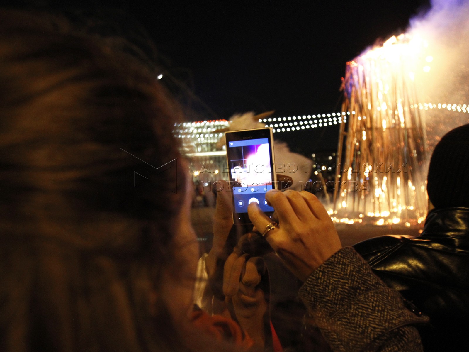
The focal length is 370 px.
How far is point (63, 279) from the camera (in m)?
0.211
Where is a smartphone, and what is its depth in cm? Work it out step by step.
Pixel: (250, 170)
Edge pixels: (250, 130), (250, 223)
Apparent size = 223 − 130 = 93 px
Physical size ≈ 13.5 cm
Depth = focal length × physical size ÷ apparent size = 370 × 13.5 ÷ 93 = 53.7 cm
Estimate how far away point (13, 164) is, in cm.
20.8
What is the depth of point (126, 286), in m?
0.224
